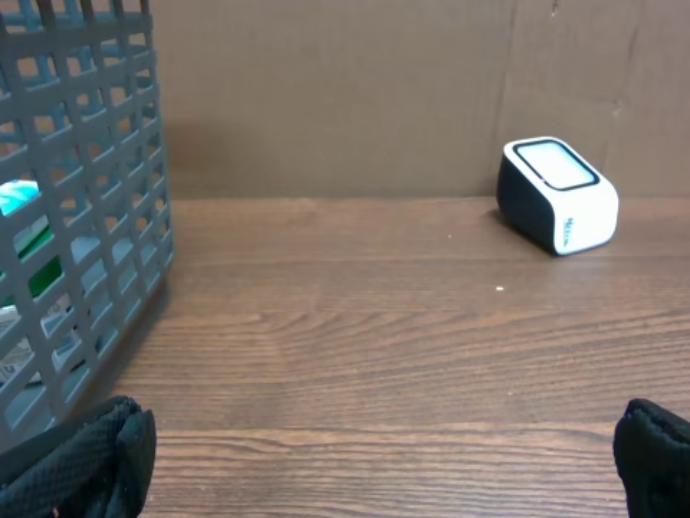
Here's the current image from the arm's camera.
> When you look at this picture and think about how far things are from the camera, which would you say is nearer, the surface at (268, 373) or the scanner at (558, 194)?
surface at (268, 373)
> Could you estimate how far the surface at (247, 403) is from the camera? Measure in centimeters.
32.2
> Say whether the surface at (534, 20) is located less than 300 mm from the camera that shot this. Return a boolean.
False
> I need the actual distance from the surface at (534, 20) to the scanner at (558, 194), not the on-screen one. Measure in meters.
0.214
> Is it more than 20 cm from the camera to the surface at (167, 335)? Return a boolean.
True
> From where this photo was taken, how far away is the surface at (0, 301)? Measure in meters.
0.205
